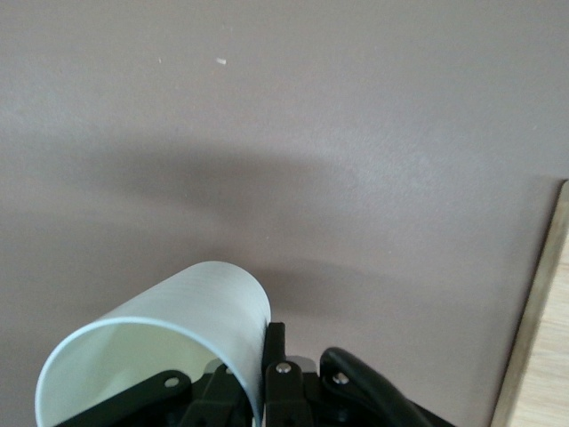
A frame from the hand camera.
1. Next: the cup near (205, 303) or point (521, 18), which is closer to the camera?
the cup near (205, 303)
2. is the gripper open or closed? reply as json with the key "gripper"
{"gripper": "closed"}
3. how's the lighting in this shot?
it's a bit dim, with soft shadows on the grey surface.
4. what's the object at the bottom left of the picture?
a white cup
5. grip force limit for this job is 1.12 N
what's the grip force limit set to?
1.12 N
